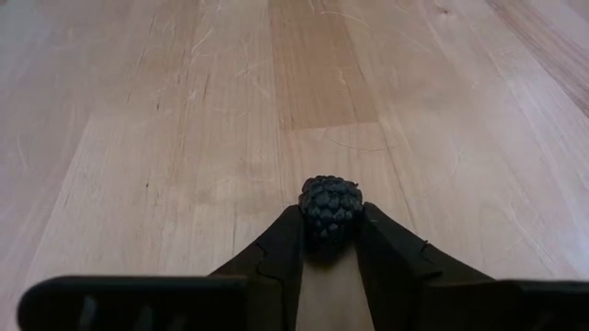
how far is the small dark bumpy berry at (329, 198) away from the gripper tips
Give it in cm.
1.6 cm

